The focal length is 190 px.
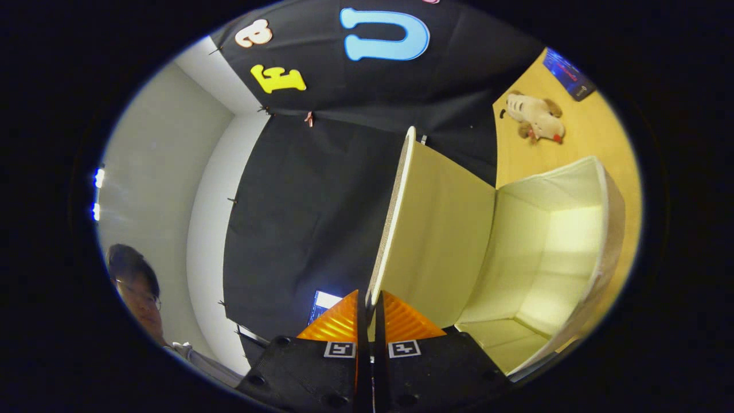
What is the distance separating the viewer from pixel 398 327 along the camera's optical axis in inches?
3.42

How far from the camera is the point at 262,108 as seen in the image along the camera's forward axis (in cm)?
117.9

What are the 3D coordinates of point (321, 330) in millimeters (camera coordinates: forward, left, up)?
(81, 27, -72)

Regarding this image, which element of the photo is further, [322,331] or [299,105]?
[299,105]

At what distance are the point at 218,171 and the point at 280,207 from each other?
5.902 ft

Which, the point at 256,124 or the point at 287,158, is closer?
the point at 287,158

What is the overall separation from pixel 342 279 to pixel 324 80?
1286mm

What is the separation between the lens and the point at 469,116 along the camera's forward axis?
777 mm

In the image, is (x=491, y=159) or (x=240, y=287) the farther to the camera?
(x=240, y=287)

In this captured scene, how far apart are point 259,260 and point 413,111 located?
1416 millimetres

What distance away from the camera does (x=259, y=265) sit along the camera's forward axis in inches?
41.29

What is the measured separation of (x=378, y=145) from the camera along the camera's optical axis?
3.430ft

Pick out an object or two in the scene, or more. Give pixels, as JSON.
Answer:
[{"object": "wooden table", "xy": [597, 137]}, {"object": "storage box", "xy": [573, 252]}, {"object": "stuffed toy animal", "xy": [536, 118]}, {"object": "pale wall", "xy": [155, 161]}, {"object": "person", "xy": [137, 287]}]

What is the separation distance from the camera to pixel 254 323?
99.5cm

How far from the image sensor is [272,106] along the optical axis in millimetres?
1154

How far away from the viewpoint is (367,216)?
1000 mm

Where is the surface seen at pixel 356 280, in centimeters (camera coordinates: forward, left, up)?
(95.5, 8.1, -40.8)

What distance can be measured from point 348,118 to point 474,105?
778 millimetres
